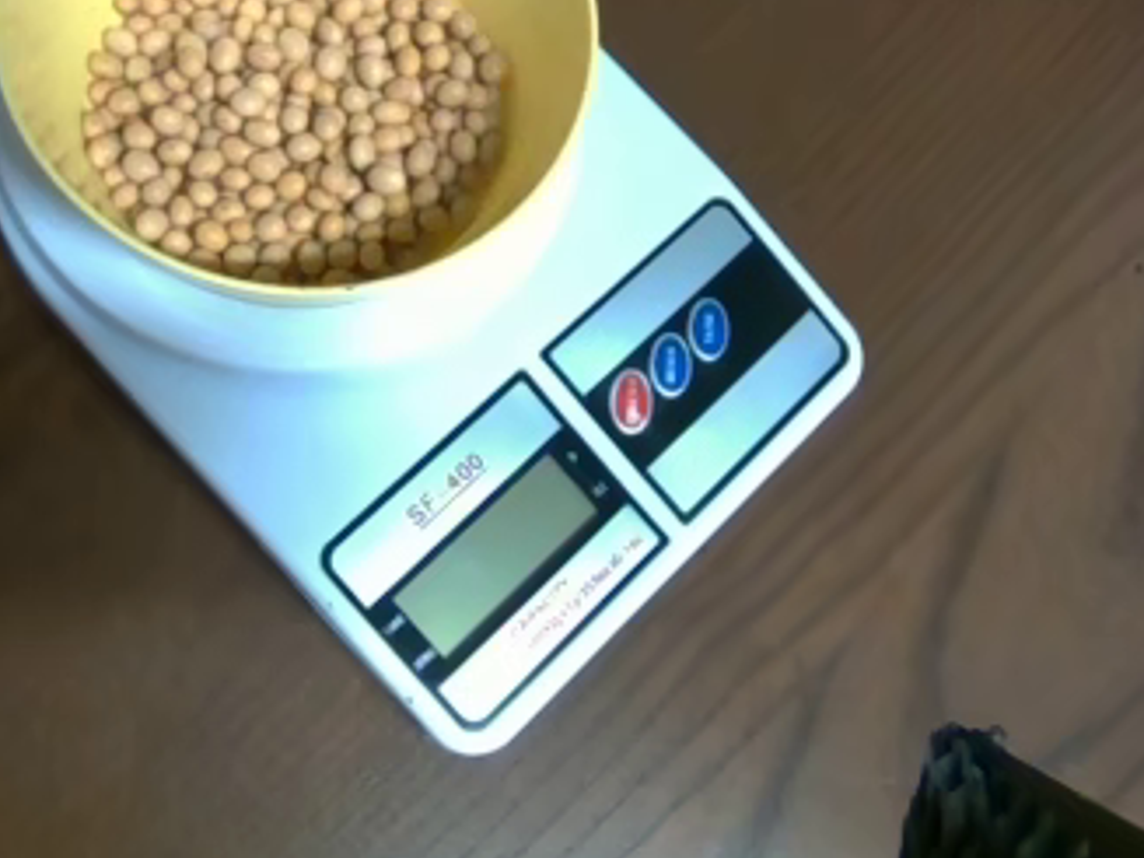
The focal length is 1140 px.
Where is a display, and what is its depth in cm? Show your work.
Pixel: (498, 551)
Edges: (416, 630), (572, 483)
Span in pixels = sqrt((572 - 416)^2 + (630 - 483)^2) = 214 px
Real span: about 5.1 cm
Depth = focal length * real span / span in pixels = 1140 * 5.1 / 214 = 27.2 cm
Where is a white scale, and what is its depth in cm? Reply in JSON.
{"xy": [481, 453], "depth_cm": 27.1}
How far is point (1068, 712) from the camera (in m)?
0.300
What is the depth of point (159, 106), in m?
0.250
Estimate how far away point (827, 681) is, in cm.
29.2
